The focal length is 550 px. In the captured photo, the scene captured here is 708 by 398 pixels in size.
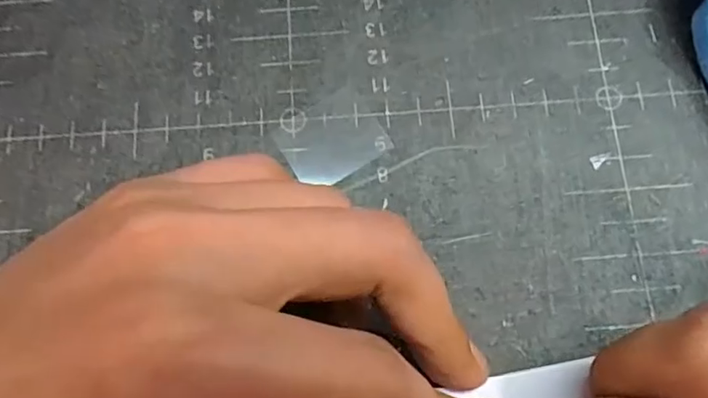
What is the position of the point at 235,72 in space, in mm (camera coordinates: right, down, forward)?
(-39, -41, 178)

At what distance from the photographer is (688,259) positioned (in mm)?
160

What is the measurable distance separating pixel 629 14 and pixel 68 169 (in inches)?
7.39

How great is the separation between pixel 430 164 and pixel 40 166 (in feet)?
0.401

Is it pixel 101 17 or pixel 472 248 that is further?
pixel 101 17

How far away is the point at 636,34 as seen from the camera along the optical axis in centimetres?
17.9

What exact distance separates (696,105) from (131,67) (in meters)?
0.182

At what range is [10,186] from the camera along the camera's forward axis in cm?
17.0

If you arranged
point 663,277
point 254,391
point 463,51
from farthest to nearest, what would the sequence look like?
1. point 463,51
2. point 663,277
3. point 254,391

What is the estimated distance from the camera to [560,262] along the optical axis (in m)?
0.161

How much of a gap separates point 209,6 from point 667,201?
15.9cm

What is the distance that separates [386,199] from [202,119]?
0.064 meters

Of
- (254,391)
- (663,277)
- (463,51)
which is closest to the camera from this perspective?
(254,391)

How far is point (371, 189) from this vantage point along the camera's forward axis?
0.550ft

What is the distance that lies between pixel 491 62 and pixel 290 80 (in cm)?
6.6

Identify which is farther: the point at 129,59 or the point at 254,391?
the point at 129,59

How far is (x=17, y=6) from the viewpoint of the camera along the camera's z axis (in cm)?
18.6

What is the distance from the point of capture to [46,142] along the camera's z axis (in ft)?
0.571

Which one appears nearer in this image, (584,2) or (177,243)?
(177,243)

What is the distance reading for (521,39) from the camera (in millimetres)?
179

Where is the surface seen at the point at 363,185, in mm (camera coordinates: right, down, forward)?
(3, -4, 168)

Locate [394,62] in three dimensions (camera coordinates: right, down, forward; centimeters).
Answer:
(1.3, -4.4, 17.8)

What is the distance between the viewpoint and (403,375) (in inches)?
4.49
